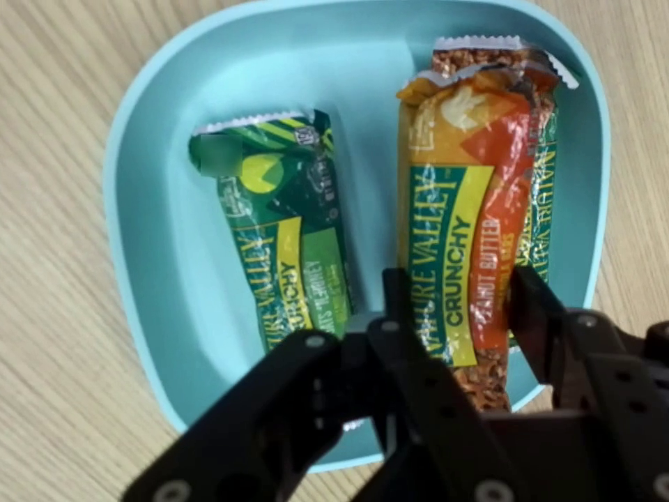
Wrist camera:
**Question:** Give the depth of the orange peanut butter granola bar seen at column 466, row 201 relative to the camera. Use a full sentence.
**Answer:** In this image, the depth of the orange peanut butter granola bar seen at column 466, row 201 is roughly 5.7 in.

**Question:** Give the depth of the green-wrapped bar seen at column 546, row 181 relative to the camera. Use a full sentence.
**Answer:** In this image, the depth of the green-wrapped bar seen at column 546, row 181 is roughly 7.5 in.

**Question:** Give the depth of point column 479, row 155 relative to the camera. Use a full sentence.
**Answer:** In this image, the depth of point column 479, row 155 is roughly 5.5 in.

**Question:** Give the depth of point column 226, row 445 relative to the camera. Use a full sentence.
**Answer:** In this image, the depth of point column 226, row 445 is roughly 3.5 in.

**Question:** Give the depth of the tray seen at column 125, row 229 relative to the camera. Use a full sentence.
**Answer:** In this image, the depth of the tray seen at column 125, row 229 is roughly 6.6 in.

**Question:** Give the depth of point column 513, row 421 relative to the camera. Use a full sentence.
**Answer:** In this image, the depth of point column 513, row 421 is roughly 3.6 in.

